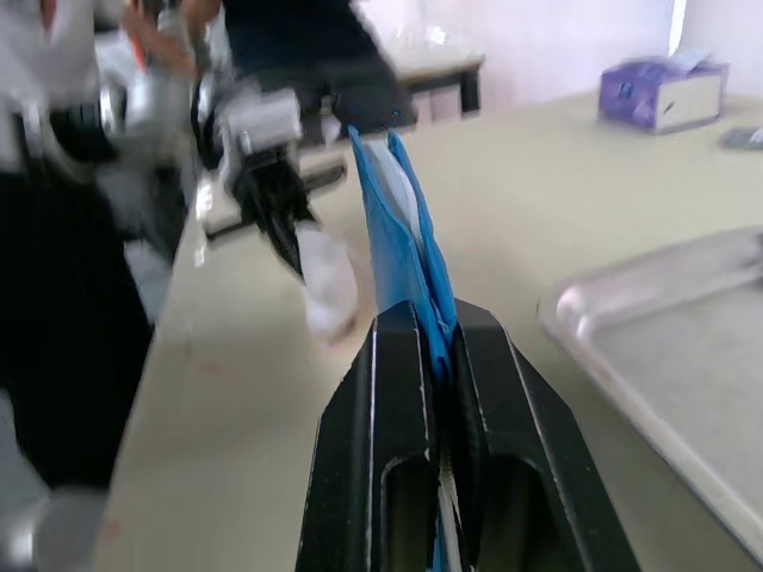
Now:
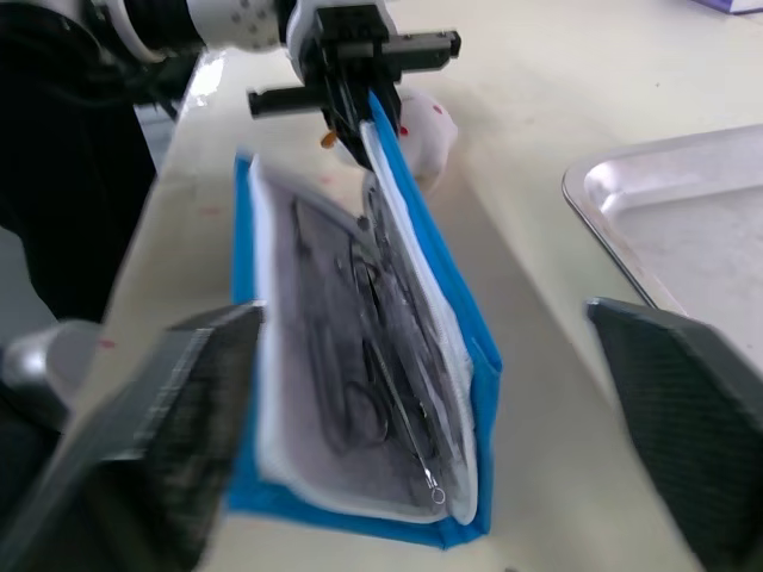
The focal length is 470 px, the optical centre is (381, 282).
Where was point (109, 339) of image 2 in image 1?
[112, 522]
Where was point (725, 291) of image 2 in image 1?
[706, 404]
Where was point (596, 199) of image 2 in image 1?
[570, 325]
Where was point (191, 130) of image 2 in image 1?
[184, 287]
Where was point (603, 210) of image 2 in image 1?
[578, 334]
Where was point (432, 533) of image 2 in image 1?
out of view
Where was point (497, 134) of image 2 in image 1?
[470, 265]
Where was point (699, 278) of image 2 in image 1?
[679, 393]
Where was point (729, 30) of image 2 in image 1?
[656, 146]
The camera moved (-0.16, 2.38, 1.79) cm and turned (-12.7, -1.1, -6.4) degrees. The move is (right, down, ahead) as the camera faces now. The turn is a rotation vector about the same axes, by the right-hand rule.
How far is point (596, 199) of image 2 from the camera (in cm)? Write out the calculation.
Same point in image 1: (570, 325)
Lens distortion: small
With the camera's turn undone = (570, 325) rotated by (12.7, 1.1, 6.4) degrees = (580, 242)
Disparity in y = 242 - 199 = 43 px
Pixels from centre = 242 - 282 = -40 px
Depth = (focal length * move down - pixels from centre * move ahead) / disparity = (470 * 2.38 - (-40) * 1.79) / 43 = (1118.6 - (-71.6)) / 43 = 1190.2 / 43 = 27.7 cm
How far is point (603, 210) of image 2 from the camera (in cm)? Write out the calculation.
Same point in image 1: (578, 334)
Lens distortion: small
With the camera's turn undone = (578, 334) rotated by (12.7, 1.1, 6.4) degrees = (586, 252)
Disparity in y = 252 - 210 = 42 px
Pixels from centre = 252 - 282 = -30 px
Depth = (focal length * move down - pixels from centre * move ahead) / disparity = (470 * 2.38 - (-30) * 1.79) / 42 = (1118.6 - (-53.7)) / 42 = 1172.3 / 42 = 27.9 cm
